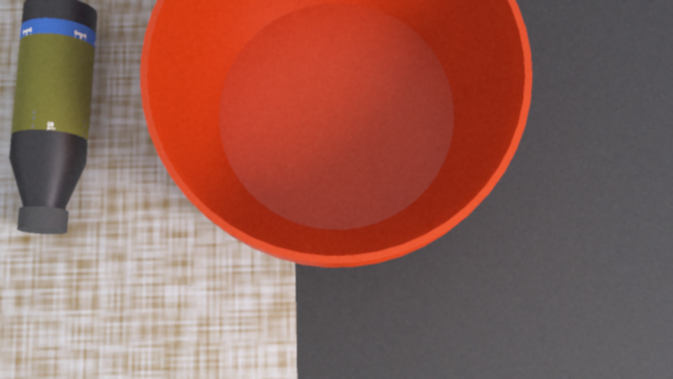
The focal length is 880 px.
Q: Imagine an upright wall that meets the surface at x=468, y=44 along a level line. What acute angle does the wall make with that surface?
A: Roughly 29°.
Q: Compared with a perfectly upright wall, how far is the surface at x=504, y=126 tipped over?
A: Roughly 10°.
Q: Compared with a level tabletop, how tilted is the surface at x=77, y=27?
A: Roughly 47°.
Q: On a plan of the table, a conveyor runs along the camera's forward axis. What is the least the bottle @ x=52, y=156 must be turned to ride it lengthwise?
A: Roughly 2°.
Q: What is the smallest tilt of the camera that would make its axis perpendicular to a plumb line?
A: Roughly 79°.
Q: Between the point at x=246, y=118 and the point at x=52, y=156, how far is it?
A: Roughly 127 millimetres.
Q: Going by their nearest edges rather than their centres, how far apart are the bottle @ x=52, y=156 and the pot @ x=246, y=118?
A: Roughly 56 millimetres.
